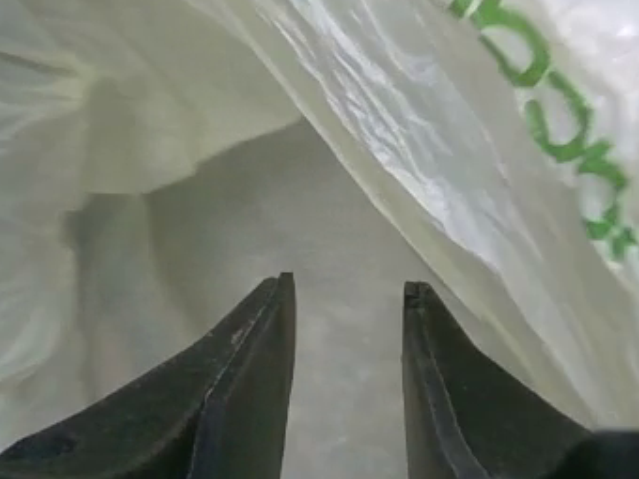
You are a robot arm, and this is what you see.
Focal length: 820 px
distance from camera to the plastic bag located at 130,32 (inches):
7.4
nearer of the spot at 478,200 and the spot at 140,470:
spot at 140,470
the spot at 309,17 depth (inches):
4.6
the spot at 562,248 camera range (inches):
4.2
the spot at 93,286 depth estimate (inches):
10.4
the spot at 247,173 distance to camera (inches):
10.9
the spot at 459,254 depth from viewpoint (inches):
4.6
